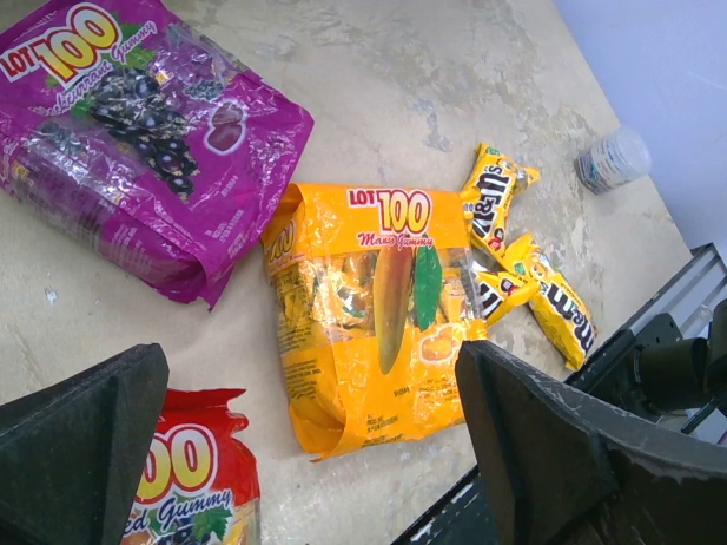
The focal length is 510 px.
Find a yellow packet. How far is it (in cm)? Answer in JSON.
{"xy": [364, 244], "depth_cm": 30.1}
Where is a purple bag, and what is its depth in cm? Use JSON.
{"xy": [121, 125], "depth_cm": 27.1}
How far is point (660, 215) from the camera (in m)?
0.648
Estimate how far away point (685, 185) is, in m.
0.675
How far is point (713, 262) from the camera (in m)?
0.667
